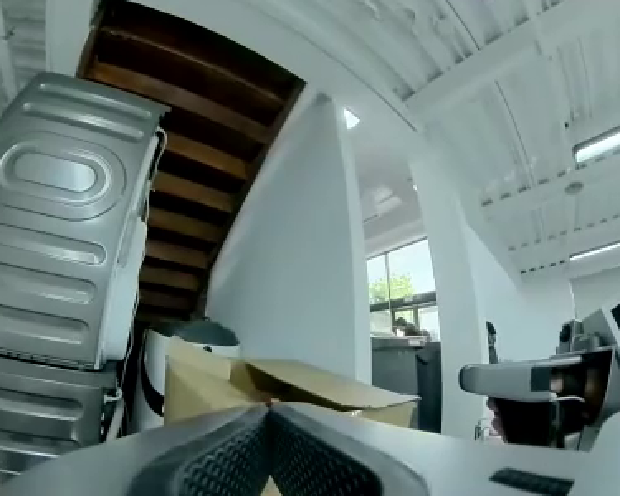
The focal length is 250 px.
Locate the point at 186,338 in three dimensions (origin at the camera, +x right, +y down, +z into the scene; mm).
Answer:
(-615, 447, 1087)

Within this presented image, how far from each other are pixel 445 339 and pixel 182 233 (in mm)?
1893

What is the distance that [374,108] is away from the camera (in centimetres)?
153.5

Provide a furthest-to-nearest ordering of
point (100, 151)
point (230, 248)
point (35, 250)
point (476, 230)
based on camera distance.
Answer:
point (476, 230), point (230, 248), point (100, 151), point (35, 250)

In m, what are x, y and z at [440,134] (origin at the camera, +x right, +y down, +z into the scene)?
(1.097, -0.951, 1.986)

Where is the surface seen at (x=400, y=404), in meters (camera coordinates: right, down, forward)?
(0.245, 0.383, 0.554)

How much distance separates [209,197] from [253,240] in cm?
44.3

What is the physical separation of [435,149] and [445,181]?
405mm

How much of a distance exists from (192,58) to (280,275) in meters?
1.316

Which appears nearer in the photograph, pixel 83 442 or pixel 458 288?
pixel 83 442

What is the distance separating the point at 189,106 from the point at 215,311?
5.235 feet

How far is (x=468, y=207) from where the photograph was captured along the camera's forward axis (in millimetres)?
2784

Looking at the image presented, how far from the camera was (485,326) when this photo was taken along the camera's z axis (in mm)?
1340

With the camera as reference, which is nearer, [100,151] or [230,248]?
[100,151]

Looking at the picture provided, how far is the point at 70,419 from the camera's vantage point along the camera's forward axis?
29.7 cm

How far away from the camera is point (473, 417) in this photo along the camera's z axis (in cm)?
110.8

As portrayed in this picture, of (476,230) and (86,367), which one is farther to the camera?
(476,230)

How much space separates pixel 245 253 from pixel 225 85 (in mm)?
1147

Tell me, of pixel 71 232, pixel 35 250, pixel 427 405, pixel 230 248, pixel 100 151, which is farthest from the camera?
pixel 230 248

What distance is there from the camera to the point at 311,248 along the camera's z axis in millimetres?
1252

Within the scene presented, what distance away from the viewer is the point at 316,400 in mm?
573

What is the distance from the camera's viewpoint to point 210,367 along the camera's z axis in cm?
75.2

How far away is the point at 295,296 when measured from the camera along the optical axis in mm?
1236
